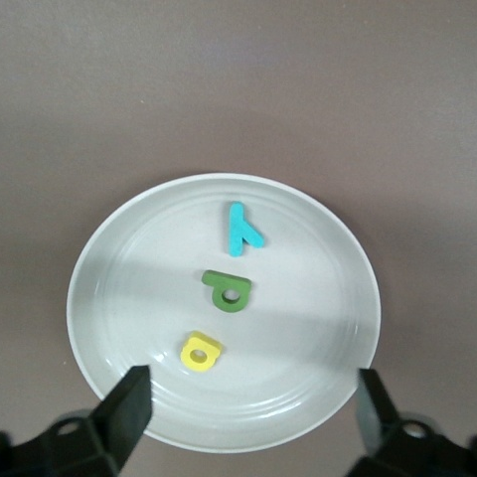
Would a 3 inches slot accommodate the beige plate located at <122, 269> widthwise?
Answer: No.
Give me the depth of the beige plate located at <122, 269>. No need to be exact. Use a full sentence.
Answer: The range from the camera to the beige plate located at <122, 269> is 25 centimeters.
